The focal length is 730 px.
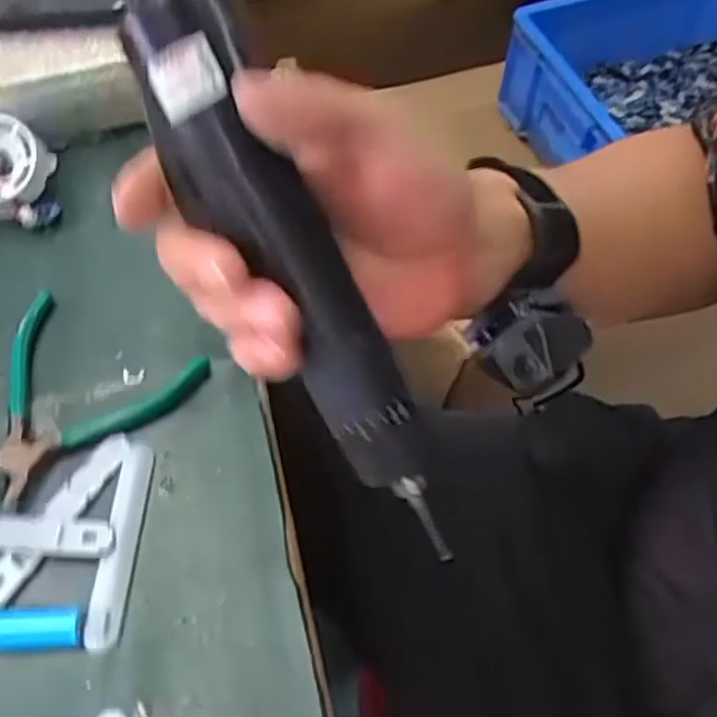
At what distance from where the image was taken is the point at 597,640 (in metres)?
0.46

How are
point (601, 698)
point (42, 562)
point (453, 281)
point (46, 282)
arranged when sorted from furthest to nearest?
point (601, 698), point (46, 282), point (42, 562), point (453, 281)

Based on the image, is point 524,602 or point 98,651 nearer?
point 98,651

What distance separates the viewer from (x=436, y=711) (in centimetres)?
45.8

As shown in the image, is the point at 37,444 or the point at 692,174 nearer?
the point at 37,444

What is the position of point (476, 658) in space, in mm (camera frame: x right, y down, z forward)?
(69, 181, 465)

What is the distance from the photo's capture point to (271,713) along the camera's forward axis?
0.32 metres

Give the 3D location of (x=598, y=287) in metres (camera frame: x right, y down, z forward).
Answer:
(0.125, -0.038, 0.399)

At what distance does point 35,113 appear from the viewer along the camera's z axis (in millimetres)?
452

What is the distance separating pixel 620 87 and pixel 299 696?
0.89m

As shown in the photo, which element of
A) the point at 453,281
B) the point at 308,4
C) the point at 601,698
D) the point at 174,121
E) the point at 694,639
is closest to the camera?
the point at 174,121

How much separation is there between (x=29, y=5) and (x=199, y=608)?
0.47m

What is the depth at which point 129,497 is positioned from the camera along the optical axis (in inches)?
13.54

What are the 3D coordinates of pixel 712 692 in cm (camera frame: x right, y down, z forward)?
(15.6, 14.8, 35.6)

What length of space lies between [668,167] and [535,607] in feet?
0.88

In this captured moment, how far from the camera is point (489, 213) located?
0.982 feet

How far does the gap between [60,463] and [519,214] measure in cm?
24.6

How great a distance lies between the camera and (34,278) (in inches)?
16.09

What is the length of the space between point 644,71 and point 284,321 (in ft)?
3.00

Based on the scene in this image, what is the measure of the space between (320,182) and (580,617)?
0.34 metres

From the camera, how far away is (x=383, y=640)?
18.35 inches

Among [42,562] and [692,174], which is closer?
[42,562]

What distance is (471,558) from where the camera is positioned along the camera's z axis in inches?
18.59
